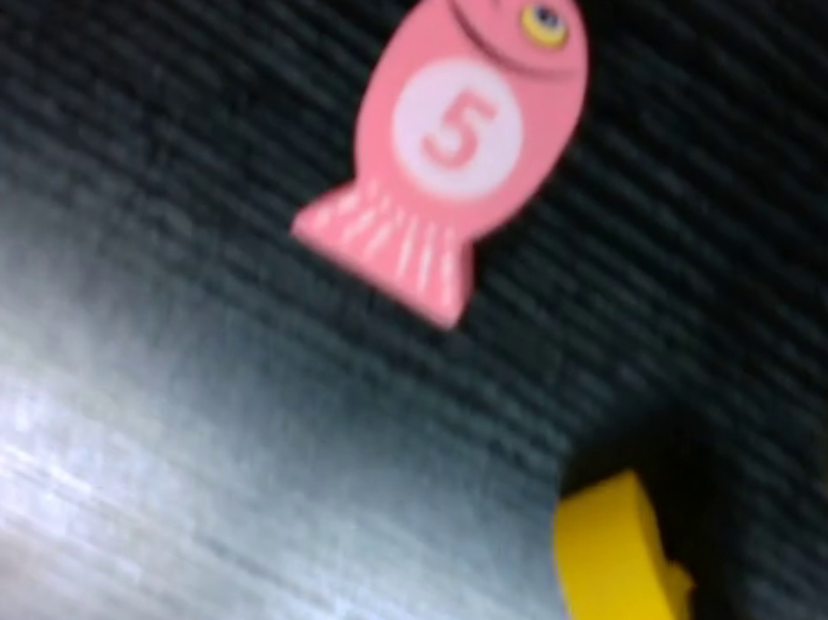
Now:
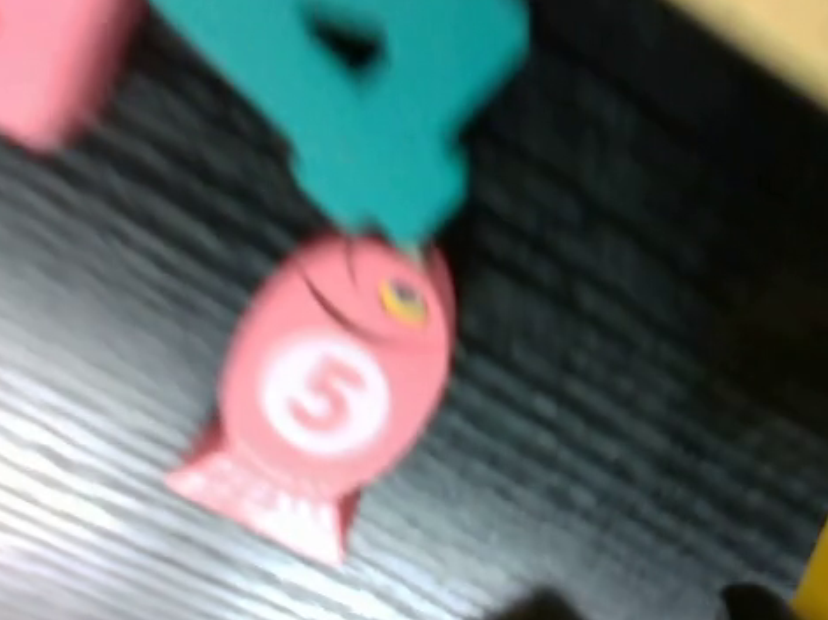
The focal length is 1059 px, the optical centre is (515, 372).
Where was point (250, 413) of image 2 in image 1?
[386, 148]
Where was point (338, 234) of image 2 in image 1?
out of view
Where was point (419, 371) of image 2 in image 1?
[555, 103]
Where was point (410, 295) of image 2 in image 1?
[552, 19]
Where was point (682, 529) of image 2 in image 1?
[801, 323]
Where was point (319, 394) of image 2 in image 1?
[452, 127]
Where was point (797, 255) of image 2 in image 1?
out of view
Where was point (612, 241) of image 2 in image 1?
out of view
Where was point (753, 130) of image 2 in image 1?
out of view
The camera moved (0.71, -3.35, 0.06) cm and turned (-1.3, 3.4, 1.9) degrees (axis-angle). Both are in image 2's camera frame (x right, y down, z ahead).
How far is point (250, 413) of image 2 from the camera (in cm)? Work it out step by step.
Same point in image 1: (386, 148)
Lens distortion: small
With the camera's turn undone = (386, 148) rotated by (1.3, -3.4, -1.9) degrees = (313, 126)
Parallax in y = 126 - 413 = -287 px
Pixels from centre = 126 - 372 = -246 px
Depth = (focal length * move down - pixels from centre * move ahead) / parallax = (1059 * (-3.35) - (-246) * 0.06) / (-287) = (-3547.65 - (-14.76)) / (-287) = -3532.89 / (-287) = 12.3 cm
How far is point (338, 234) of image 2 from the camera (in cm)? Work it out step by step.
Same point in image 1: out of view, so can't triangulate
Estimated depth ≈ 11.9 cm
